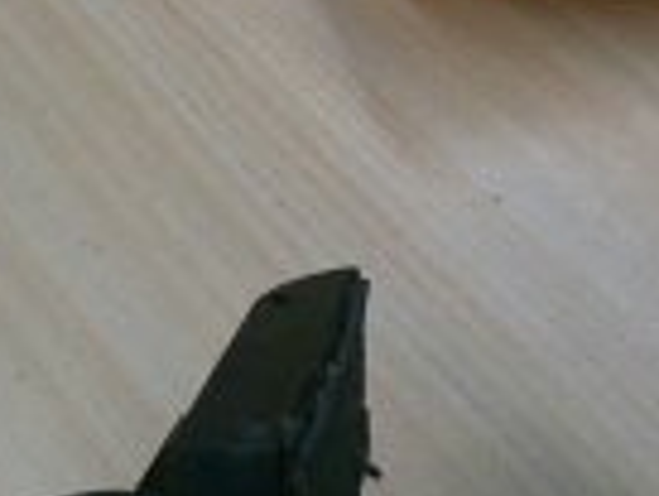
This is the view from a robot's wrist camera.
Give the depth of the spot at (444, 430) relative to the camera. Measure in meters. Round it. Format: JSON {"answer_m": 0.14}
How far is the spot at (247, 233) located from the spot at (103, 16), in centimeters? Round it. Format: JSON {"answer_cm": 5}
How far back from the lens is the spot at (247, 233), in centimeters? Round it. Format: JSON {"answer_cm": 16}
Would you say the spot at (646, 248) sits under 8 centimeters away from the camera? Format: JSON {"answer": false}
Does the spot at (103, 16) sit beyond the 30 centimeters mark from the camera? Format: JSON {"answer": false}
